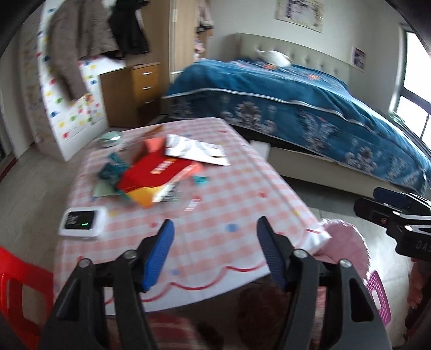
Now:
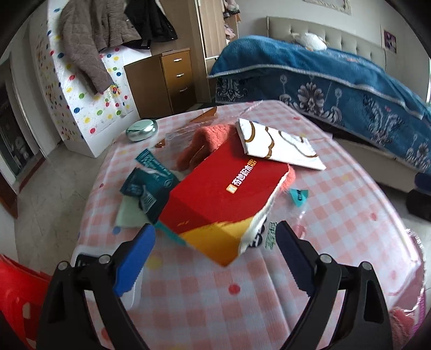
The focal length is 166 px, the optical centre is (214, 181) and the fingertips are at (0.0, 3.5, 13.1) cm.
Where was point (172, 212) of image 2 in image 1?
[123, 182]
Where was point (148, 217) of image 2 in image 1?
[114, 189]
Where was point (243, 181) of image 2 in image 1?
[161, 168]
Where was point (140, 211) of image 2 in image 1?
[109, 186]
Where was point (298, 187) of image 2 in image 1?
[202, 175]
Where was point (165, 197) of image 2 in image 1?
[122, 177]
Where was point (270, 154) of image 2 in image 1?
[183, 155]
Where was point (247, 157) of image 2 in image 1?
[168, 157]
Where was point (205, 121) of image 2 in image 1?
[153, 134]
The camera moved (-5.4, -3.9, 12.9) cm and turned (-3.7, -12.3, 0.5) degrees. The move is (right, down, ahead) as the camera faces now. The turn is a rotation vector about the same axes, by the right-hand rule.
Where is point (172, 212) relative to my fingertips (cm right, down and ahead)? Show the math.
Same point in image 1: (123, 182)
Lens distortion: significant, but it mostly cancels in the depth
Without the rotation = (123, 182) rotated by (3.7, 12.3, -0.5) degrees = (165, 172)
Parallax in y = 172 - 212 = -40 px
Pixels from centre = 172 - 181 = -9 px
Depth = (focal length * move down - pixels from centre * move ahead) / parallax = (166 * (-3.9) - (-9) * 12.9) / (-40) = (-647.4 - (-116.1)) / (-40) = -531.3 / (-40) = 13.3 cm
Right of the camera = (x - centre x) * depth / focal length = (172 - 214) * 13.3 / 166 = -3.4 cm
Down from the camera = (y - centre y) * depth / focal length = (212 - 181) * 13.3 / 166 = 2.5 cm
From the fingertips = (right, down, depth) - fingertips = (-3.4, 2.5, 13.3) - (0.0, 3.5, 13.1) = (-3.4, -1.0, 0.2) cm
If I closed now, would that point be between the fingertips? maybe
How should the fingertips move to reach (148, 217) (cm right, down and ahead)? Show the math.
Same point in image 1: (114, 189)
Lens distortion: significant, but it mostly cancels in the depth
Without the rotation = (114, 189) rotated by (3.7, 12.3, -0.5) degrees = (158, 179)
Parallax in y = 179 - 217 = -38 px
Pixels from centre = 179 - 181 = -2 px
Depth = (focal length * move down - pixels from centre * move ahead) / parallax = (166 * (-3.9) - (-2) * 12.9) / (-38) = (-647.4 - (-25.8)) / (-38) = -621.6 / (-38) = 16.4 cm
Right of the camera: about -7.1 cm
Down from the camera: about 3.8 cm
From the fingertips = (right, down, depth) - fingertips = (-7.1, 3.8, 16.4) - (0.0, 3.5, 13.1) = (-7.1, 0.3, 3.3) cm
If I closed now, would that point be between the fingertips? no
